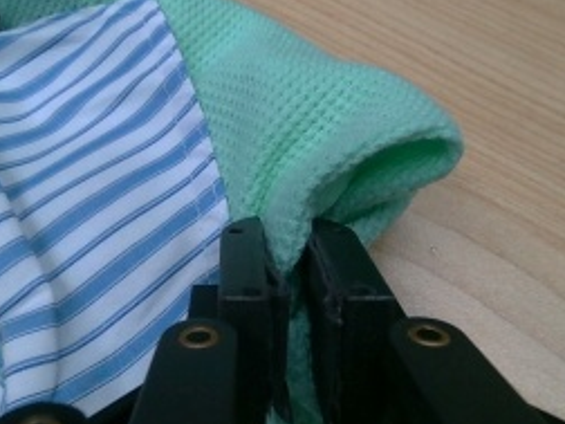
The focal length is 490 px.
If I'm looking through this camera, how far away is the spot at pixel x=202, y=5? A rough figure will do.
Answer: 6 in.
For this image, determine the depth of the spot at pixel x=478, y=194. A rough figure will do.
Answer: 5 in.
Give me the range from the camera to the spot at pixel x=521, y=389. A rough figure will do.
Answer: 4 in.
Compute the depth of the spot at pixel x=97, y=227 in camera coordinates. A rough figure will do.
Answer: 4 in.
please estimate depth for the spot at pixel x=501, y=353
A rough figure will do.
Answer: 5 in.
